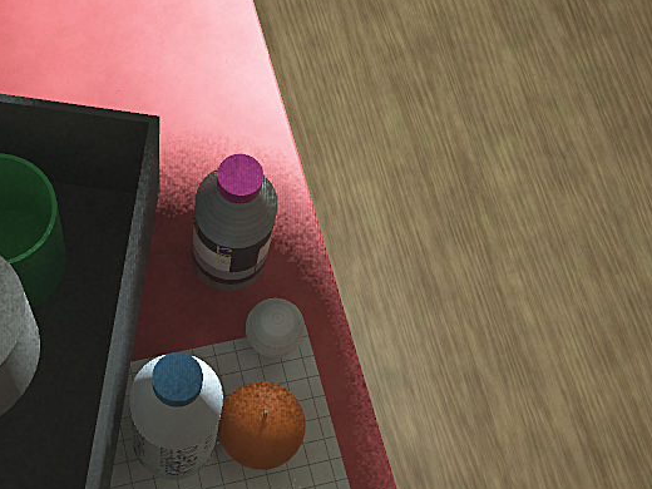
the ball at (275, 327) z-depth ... 84.5 centimetres
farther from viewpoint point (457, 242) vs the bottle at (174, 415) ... Point (457, 242)
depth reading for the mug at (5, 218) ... 88.7 centimetres
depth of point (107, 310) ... 87.4 centimetres
